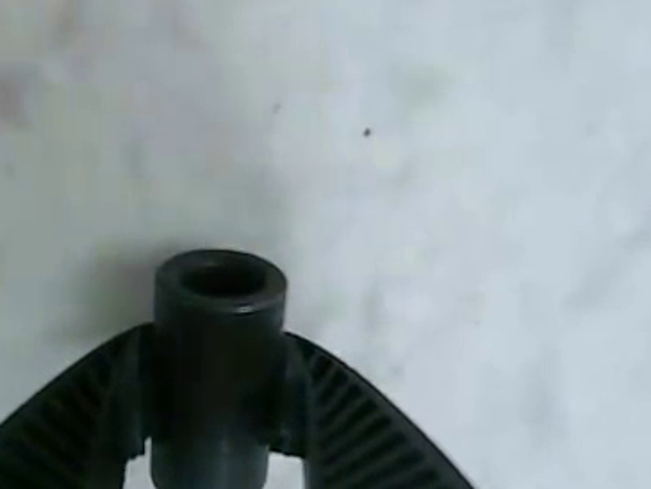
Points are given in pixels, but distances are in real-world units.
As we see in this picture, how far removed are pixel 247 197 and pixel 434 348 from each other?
39mm

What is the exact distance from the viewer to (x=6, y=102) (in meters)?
0.11

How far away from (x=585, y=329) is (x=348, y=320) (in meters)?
0.04

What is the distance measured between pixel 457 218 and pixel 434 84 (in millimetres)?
21

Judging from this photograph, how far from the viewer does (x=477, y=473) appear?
5.54 inches

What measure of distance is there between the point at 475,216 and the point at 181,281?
4.6 cm

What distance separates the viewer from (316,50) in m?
0.11

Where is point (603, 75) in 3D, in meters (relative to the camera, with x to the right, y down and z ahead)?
(0.039, -0.024, 0.122)

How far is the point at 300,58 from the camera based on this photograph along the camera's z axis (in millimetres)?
114

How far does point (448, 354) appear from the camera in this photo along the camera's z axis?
133mm

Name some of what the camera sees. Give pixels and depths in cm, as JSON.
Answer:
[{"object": "sleeve", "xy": [218, 425], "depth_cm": 11.3}]

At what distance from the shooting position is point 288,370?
0.384 ft

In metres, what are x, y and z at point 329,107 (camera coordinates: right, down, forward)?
(0.000, -0.020, 0.117)

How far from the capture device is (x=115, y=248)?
0.12 meters

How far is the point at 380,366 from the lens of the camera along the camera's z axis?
13.2 centimetres
